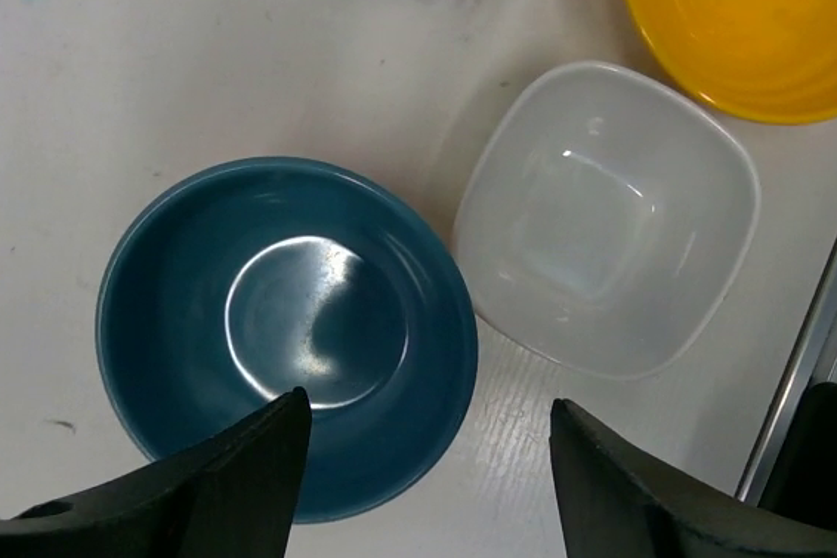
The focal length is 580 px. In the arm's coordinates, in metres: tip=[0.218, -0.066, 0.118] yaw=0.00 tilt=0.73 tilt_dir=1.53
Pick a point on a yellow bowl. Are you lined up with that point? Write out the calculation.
Yellow bowl: pixel (784, 54)
Where the gripper would land if lowered vertically: (431, 369)
Gap right in the picture ~ 0.136 m
Gap up in the picture ~ 0.117 m
Picture right, in the arm's axes = (cos(yaw), sin(yaw)) = (cos(0.00), sin(0.00)) = (1.000, 0.000)
Picture up, in the arm's axes = (-sin(yaw), cos(yaw)) = (0.000, 1.000)
Move = gap right * picture right + gap up * picture up = 0.136 * (1.000, 0.000) + 0.117 * (0.000, 1.000) = (0.136, 0.117) m
Goal = tip + move = (0.218, -0.066) + (0.136, 0.117) = (0.354, 0.051) m
Distance to move = sqrt(0.136**2 + 0.117**2) = 0.179 m
Lined up (within 0.02 m)? 0.179 >= 0.02, so no
